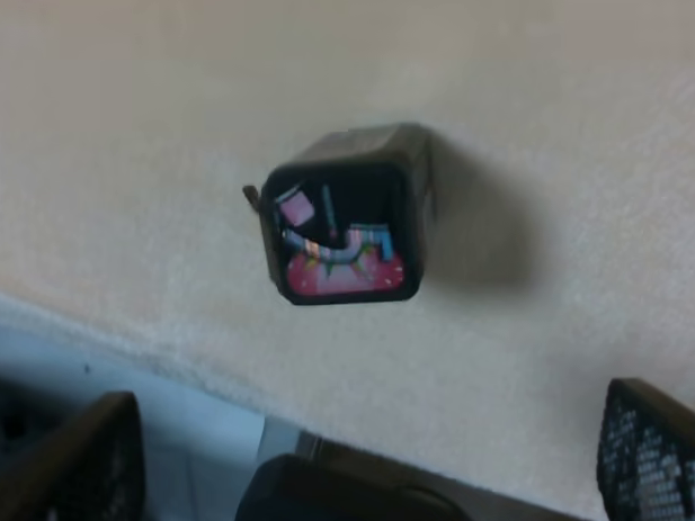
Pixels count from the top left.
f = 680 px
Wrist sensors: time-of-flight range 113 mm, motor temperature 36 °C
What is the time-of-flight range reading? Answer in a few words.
113 mm

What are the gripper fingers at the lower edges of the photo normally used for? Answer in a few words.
Grasping and holding objects

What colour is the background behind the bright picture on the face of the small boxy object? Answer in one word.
Black

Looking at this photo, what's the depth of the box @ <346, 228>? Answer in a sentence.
It's 188 millimeters away.

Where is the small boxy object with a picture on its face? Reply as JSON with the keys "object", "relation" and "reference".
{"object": "small boxy object", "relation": "on", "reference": "flat surface"}

